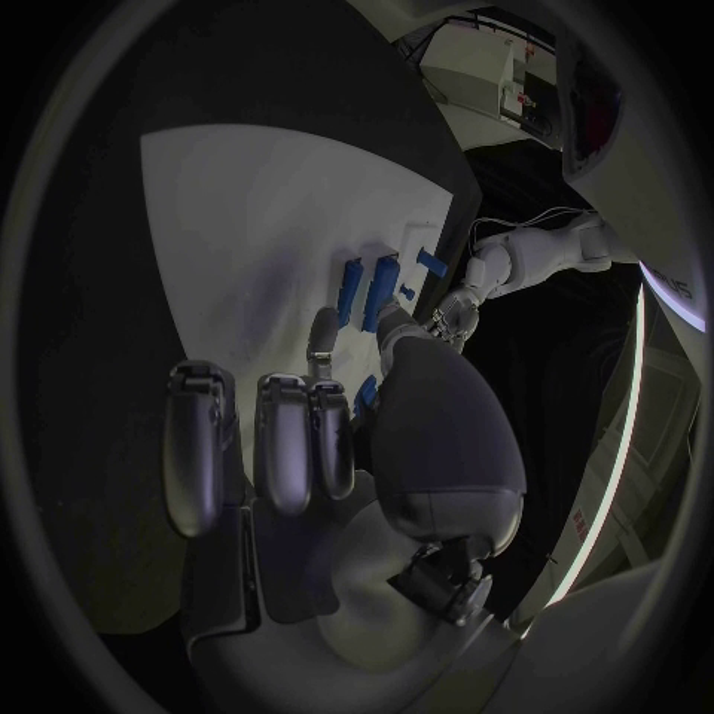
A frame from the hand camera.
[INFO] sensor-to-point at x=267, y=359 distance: 15 cm.
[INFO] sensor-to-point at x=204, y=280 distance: 8 cm.
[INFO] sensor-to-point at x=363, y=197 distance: 14 cm.
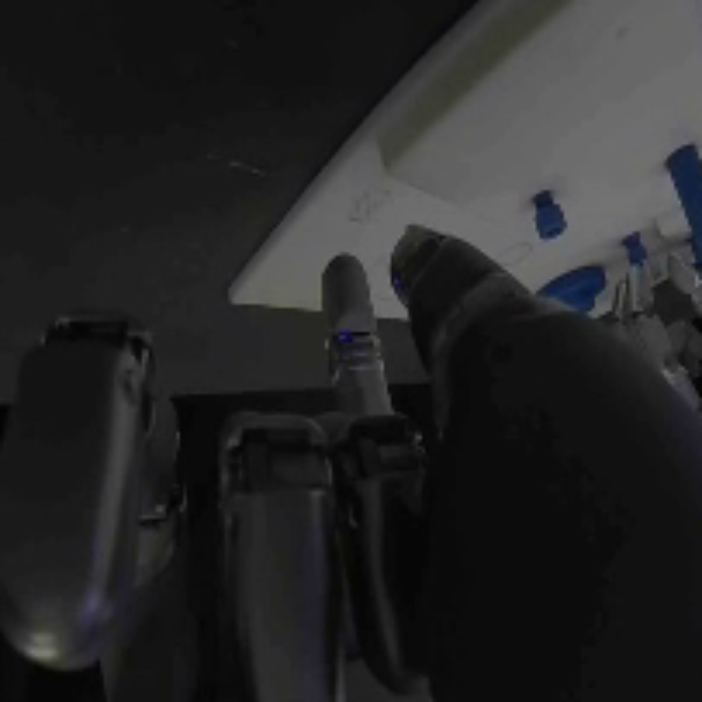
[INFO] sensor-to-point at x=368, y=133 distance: 15 cm.
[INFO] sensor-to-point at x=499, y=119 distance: 13 cm.
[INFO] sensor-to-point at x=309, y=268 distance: 22 cm.
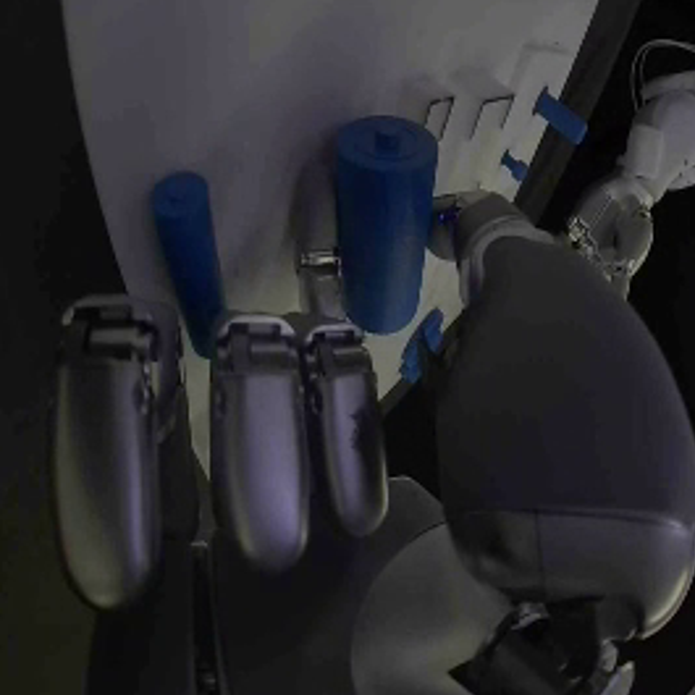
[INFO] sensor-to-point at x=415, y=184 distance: 10 cm.
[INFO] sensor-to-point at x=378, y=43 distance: 10 cm.
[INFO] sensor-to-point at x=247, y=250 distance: 12 cm.
